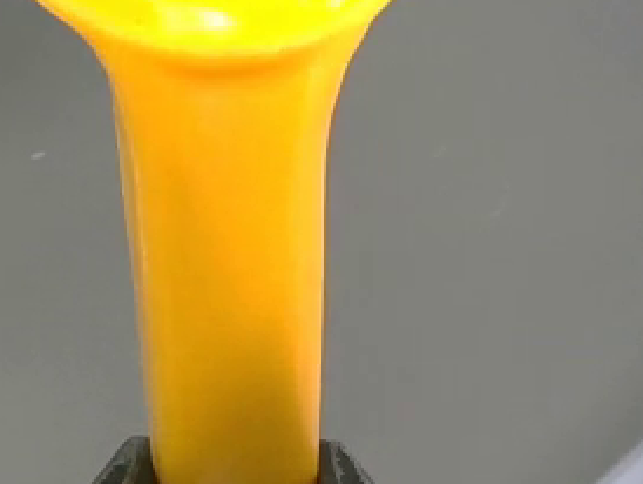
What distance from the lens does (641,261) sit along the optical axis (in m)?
0.590

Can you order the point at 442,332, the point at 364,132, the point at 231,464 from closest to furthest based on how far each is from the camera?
the point at 231,464, the point at 364,132, the point at 442,332

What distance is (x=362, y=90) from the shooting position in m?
0.457

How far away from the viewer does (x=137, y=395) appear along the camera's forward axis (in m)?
0.405

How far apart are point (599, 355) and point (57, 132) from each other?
36.4cm

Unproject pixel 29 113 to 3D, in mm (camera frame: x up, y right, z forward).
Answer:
(51, -117, 369)

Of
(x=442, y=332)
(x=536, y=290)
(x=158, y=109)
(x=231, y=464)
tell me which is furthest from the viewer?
(x=536, y=290)

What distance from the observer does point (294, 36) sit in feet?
0.291

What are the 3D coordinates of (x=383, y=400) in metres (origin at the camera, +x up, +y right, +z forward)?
(-0.084, 0.033, 0.486)

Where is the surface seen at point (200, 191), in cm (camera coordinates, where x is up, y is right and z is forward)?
(0.5, -1.3, 9.8)

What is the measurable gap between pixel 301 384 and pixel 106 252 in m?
0.293

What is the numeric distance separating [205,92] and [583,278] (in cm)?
50.0

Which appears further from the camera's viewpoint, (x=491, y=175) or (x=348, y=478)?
(x=491, y=175)

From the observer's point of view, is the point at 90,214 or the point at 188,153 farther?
the point at 90,214

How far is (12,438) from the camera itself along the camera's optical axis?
1.233ft

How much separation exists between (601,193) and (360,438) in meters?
0.212

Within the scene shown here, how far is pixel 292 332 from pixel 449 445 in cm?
42.5

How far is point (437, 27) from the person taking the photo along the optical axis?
18.86 inches

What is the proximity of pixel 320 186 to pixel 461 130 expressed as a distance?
1.316 feet

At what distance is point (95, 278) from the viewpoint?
390 millimetres

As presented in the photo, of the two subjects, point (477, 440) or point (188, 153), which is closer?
point (188, 153)

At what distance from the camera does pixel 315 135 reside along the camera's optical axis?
0.324ft

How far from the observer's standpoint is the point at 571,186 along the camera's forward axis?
54.7 cm
